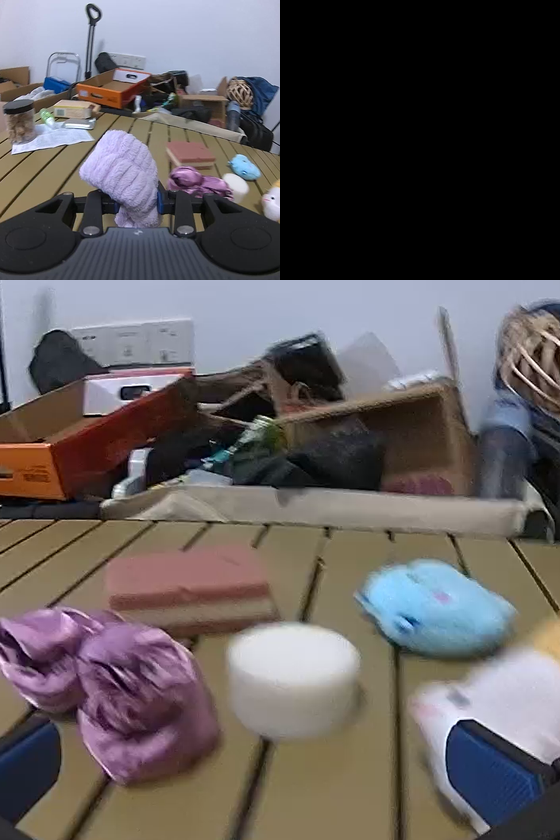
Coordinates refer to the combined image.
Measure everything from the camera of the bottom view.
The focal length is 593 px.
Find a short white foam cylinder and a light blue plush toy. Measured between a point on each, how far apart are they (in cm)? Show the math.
Short white foam cylinder: pixel (296, 679), depth ≈ 26.0 cm
Light blue plush toy: pixel (435, 609), depth ≈ 32.6 cm
Offset across the image ≈ 8.8 cm
Depth offset = 32.6 - 26.0 = 6.6 cm
Straight-line distance = sqrt(offset across the image^2 + depth offset^2) = sqrt(8.8^2 + 6.6^2) = 11.0 cm
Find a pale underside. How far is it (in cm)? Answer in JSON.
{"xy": [190, 587], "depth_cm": 35.3}
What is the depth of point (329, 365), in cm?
91.4
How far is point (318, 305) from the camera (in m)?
1.024
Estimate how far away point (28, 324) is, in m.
1.118
